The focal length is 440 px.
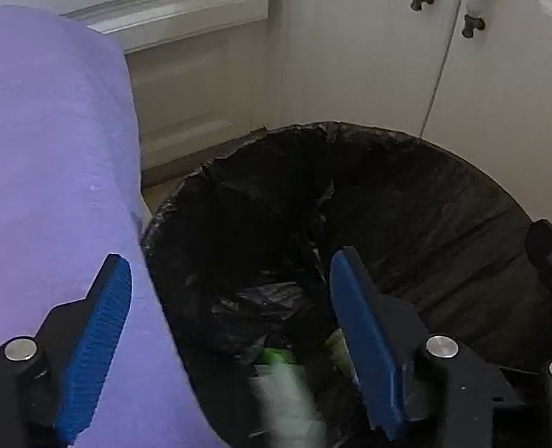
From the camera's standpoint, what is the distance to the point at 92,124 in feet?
0.66

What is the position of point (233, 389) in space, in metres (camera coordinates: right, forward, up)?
(-0.027, 0.284, -0.114)

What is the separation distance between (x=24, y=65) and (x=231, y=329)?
238 millimetres

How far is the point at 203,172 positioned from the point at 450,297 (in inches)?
7.69

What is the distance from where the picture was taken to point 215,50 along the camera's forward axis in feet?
2.46

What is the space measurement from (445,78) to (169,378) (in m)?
0.48

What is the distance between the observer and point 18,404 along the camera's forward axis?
6.3cm

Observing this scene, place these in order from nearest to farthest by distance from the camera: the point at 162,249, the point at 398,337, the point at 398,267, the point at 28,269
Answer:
1. the point at 398,337
2. the point at 28,269
3. the point at 162,249
4. the point at 398,267

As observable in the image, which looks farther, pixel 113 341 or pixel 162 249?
pixel 162 249

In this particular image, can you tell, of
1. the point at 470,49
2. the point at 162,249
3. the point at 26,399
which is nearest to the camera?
the point at 26,399

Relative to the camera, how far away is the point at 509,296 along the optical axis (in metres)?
0.27

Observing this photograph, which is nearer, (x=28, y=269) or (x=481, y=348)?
(x=28, y=269)

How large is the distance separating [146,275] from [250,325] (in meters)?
0.19

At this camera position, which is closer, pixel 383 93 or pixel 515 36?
pixel 515 36

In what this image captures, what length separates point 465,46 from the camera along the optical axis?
43.3 cm

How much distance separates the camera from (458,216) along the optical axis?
0.30m

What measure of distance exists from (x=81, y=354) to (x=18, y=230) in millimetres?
99

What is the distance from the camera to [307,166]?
33.4 centimetres

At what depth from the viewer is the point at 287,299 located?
1.215ft

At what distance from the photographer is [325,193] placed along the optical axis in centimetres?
35.3

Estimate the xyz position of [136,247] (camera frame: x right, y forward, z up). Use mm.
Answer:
(-54, 166, -10)

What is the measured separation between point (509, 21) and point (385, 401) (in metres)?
0.43

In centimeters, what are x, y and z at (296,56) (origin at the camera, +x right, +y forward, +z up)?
(4.1, 73.4, 29.6)
